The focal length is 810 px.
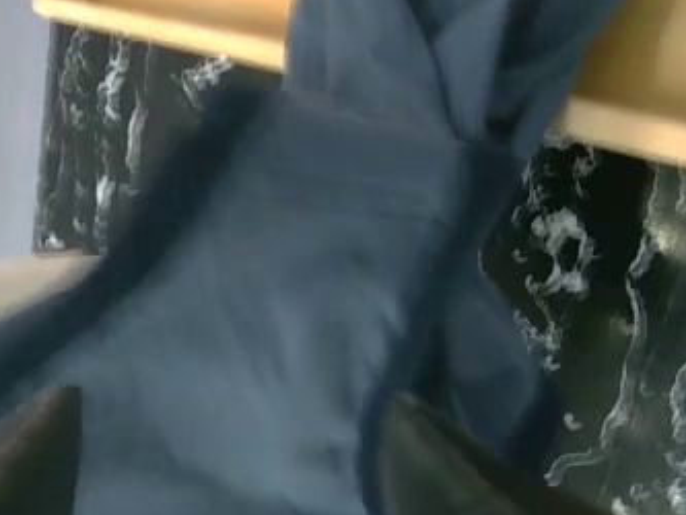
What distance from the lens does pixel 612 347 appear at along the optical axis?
16.77 inches

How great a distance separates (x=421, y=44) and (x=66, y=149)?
464mm

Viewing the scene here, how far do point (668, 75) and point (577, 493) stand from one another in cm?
21.6

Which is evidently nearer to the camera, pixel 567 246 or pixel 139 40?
pixel 567 246

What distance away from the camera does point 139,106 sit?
663 mm

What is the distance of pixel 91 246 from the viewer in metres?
0.724

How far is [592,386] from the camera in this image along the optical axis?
1.422ft

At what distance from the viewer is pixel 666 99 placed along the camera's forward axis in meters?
0.396

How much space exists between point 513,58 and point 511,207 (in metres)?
0.105

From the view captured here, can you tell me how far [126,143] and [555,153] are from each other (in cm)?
38.2

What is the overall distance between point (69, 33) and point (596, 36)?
512 mm

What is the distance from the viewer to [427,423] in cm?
12.2

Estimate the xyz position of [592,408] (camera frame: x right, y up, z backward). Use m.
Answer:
(0.128, -0.079, -0.434)

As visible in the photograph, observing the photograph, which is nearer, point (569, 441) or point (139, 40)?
point (569, 441)

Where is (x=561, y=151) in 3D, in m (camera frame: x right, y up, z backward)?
(0.111, 0.054, -0.436)

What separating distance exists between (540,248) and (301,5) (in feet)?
0.594

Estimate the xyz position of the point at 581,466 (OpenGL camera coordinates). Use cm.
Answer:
(12.5, -11.1, -43.9)

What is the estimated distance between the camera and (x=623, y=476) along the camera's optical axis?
1.397 ft

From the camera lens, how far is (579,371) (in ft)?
1.433

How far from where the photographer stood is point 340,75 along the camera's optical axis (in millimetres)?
408
